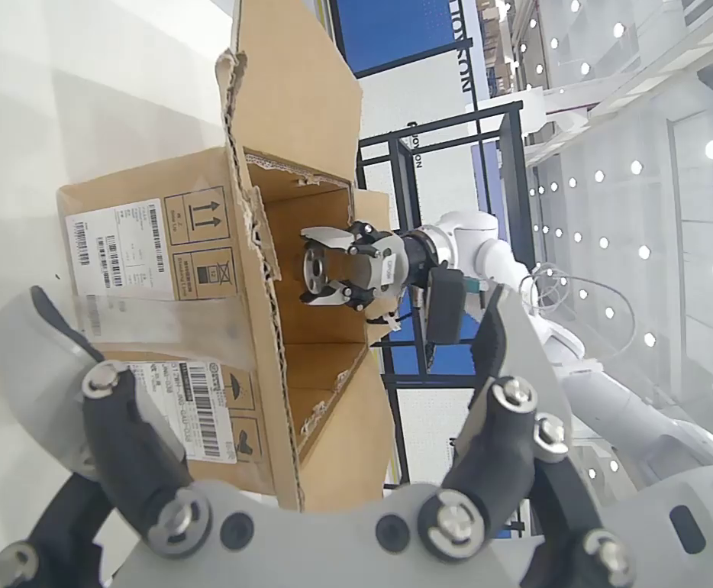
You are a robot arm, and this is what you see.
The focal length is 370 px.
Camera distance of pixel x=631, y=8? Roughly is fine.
381 cm
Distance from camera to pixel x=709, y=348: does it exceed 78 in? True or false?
True
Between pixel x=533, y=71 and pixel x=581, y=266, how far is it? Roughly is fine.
300 cm
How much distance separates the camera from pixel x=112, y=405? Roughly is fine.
7 cm
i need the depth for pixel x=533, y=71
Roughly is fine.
506 cm
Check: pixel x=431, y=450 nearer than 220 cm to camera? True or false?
False
